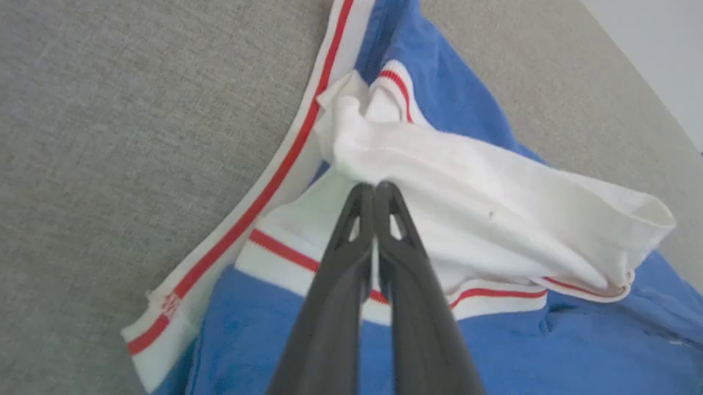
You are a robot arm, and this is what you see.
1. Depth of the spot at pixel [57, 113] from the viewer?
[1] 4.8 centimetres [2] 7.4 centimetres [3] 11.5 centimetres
[3] 11.5 centimetres
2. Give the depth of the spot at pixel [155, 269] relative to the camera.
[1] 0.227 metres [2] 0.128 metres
[2] 0.128 metres
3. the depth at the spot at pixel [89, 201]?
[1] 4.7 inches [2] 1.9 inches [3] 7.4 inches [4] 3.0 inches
[1] 4.7 inches
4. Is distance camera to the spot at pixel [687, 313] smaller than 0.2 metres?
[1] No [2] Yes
[1] No
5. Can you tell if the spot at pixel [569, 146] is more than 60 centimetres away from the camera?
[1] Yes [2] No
[2] No
